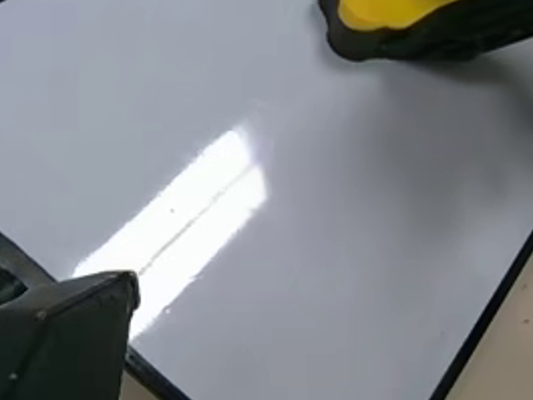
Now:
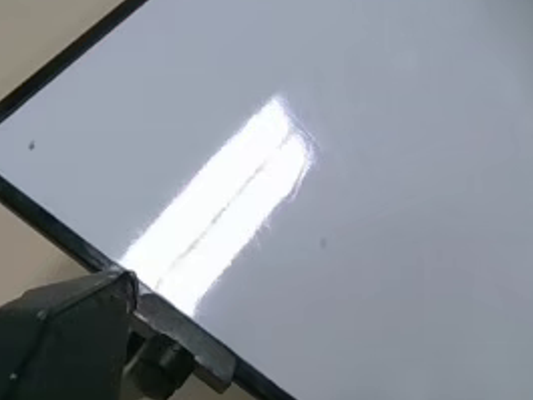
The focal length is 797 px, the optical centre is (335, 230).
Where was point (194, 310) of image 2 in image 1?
hidden
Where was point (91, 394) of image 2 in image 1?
on the gripper
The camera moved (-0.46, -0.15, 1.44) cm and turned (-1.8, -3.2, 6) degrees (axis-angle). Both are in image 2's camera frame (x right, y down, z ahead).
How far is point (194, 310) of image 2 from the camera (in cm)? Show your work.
In image 1: hidden, so can't triangulate
Depth ≈ 19.8 cm
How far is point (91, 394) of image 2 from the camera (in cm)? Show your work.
In image 1: it moves with the camera, so can't triangulate
Depth ≈ 8.5 cm
